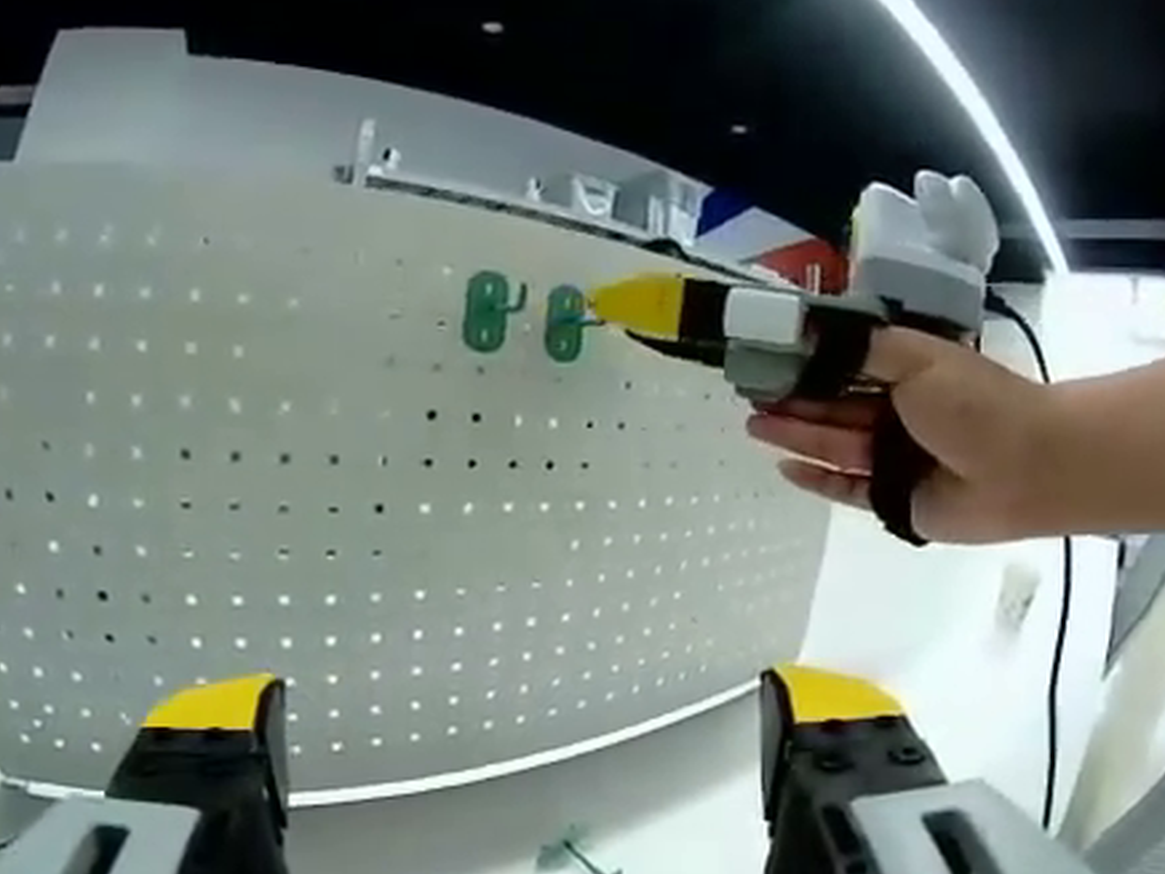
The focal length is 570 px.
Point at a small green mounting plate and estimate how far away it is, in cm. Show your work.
Pixel: (490, 306)
Opposite edges: (490, 350), (498, 273)
Apparent size = sqrt((498 - 490)^2 + (350 - 273)^2) = 77 px
True size ≈ 4.3 cm
Depth = focal length * true size / apparent size = 570 * 4.3 / 77 = 31.8 cm
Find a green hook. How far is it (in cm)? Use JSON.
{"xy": [567, 848], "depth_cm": 27.2}
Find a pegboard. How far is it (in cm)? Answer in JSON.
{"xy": [223, 447], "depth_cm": 25.1}
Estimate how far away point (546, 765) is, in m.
0.362
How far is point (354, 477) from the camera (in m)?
0.284
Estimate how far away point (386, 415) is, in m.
0.289
